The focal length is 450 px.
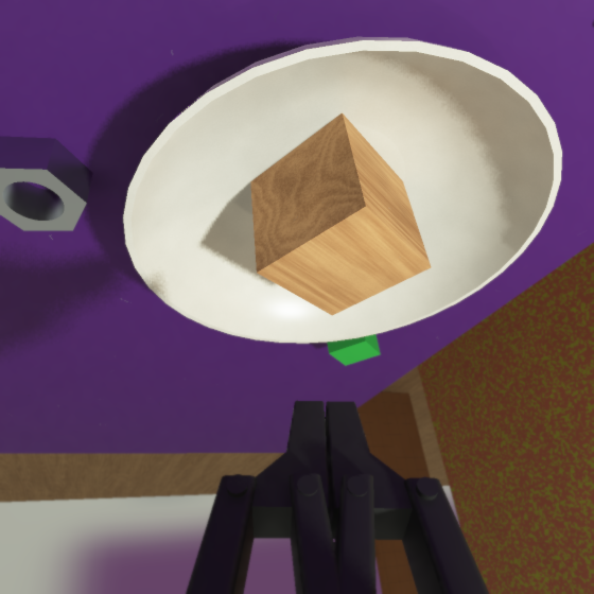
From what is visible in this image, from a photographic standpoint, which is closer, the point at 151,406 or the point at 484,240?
the point at 484,240

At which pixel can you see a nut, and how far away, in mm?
(46, 171), 188 mm

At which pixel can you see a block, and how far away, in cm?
(354, 349), 34.3 cm

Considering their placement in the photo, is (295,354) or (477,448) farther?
(477,448)

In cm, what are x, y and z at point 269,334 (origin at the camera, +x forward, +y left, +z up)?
(28.5, 1.7, -2.4)

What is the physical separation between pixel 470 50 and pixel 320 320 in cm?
17.1

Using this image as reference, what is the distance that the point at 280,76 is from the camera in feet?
0.55

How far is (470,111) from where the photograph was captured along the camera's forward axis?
0.619 ft

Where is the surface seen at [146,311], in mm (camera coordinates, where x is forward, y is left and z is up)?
(324, 109, -10)

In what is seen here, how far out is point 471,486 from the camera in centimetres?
76.8

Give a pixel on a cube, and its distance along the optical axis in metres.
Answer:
(334, 221), 0.175 metres

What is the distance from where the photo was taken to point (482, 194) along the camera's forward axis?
0.23 metres

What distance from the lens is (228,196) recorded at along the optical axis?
0.23 meters

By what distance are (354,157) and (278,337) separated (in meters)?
0.14

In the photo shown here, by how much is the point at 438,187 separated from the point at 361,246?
0.08 metres

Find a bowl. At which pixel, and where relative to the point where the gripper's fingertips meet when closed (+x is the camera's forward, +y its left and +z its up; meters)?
(415,120), offset (0.081, -0.047, 0.113)

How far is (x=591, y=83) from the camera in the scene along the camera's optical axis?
0.666 feet

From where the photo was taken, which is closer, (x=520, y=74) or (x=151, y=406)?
(x=520, y=74)

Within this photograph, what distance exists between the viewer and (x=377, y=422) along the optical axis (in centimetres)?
226.9

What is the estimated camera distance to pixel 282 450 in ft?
2.29

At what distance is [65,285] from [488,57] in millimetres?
268
